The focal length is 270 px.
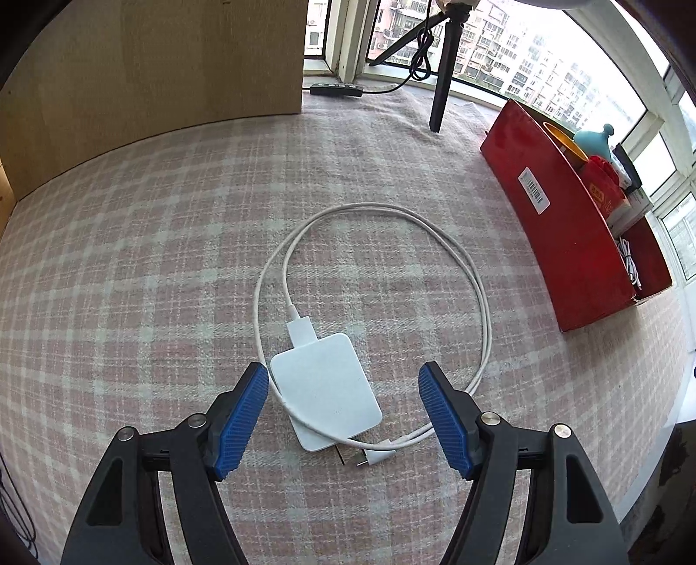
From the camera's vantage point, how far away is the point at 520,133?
19.5 centimetres

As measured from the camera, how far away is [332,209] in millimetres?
189

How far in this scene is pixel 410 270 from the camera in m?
0.185

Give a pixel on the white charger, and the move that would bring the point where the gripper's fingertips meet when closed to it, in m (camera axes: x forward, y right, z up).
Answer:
(325, 389), offset (-0.005, -0.009, -0.012)

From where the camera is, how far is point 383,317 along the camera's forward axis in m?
0.169

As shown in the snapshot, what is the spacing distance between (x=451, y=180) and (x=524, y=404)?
216 millimetres

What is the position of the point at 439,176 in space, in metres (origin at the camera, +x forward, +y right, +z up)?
(0.234, 0.094, 0.117)

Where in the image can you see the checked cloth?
(131, 261)

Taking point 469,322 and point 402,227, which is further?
point 402,227

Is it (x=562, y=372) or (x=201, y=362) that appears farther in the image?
(x=562, y=372)

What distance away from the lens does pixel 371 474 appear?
13.0 cm

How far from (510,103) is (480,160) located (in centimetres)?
8.6

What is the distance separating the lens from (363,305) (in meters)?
0.171

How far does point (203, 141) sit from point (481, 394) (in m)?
0.340

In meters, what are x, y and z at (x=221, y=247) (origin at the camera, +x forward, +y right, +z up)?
(0.174, -0.087, 0.033)

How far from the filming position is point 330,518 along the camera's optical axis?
4.55 inches

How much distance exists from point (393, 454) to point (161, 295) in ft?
0.601

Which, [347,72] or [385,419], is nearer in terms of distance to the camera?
[385,419]

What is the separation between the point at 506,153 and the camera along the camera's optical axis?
22.5cm
